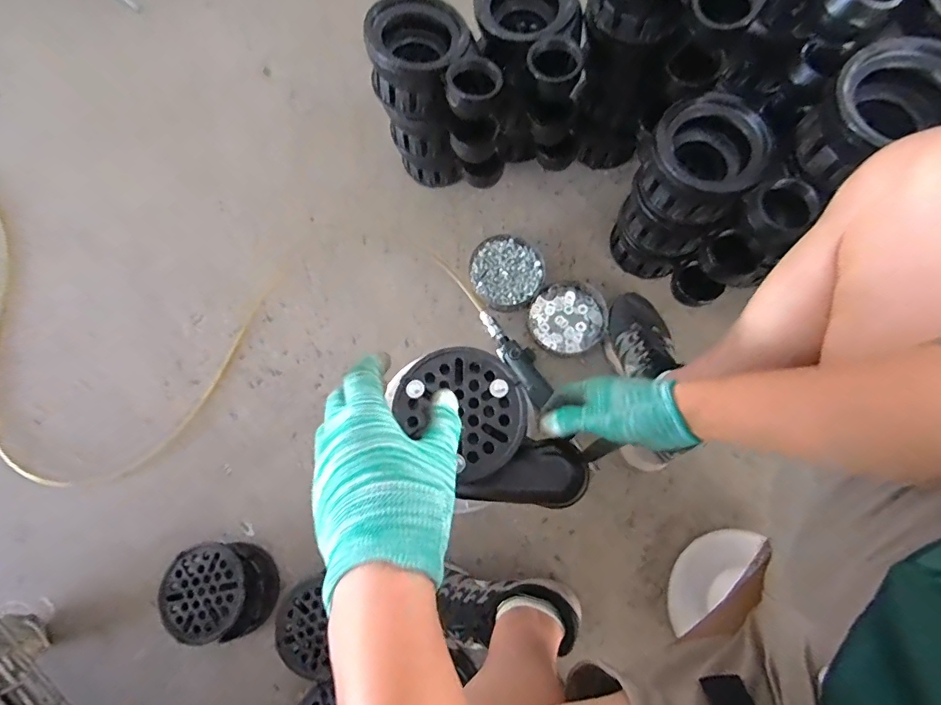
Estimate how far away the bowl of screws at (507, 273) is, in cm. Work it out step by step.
Edges: (468, 273), (545, 273)
True size ≈ 14.0 cm
Size in the image = 545 - 468 = 77 px
Focal length ≈ 460 px
Depth = focal length × true size / size in the image = 460 × 14.0 / 77 = 83.6 cm
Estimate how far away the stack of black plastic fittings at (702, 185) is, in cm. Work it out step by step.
Edges: (750, 107), (612, 257)
True size ≈ 32.1 cm
Size in the image = √((750 - 612)² + (257 - 107)²) = 204 px
Depth = focal length × true size / size in the image = 460 × 32.1 / 204 = 72.4 cm
